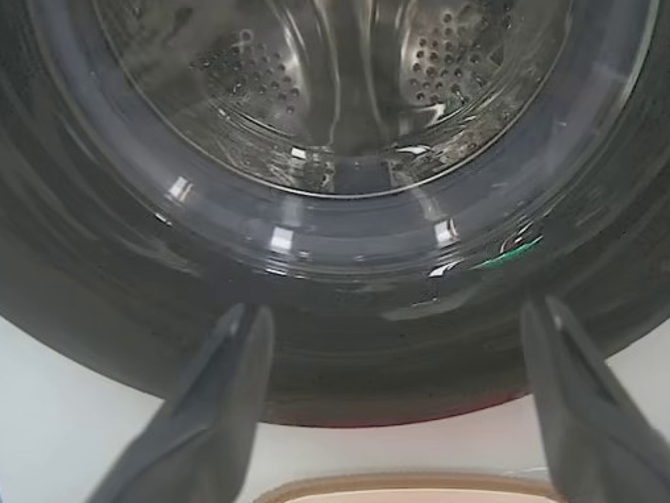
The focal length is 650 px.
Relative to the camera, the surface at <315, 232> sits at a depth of 396 millimeters.
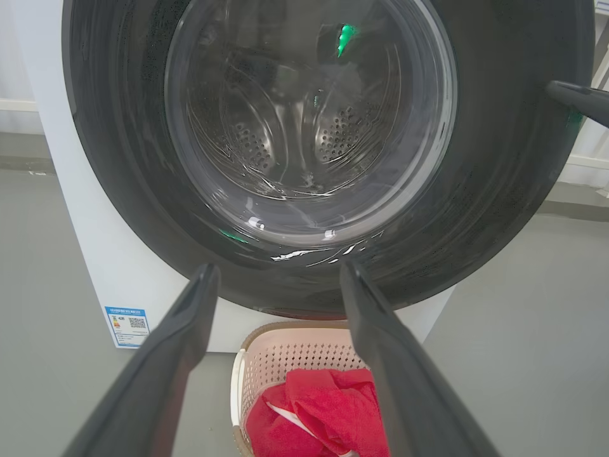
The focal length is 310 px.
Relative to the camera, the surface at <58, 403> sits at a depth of 461 millimeters.
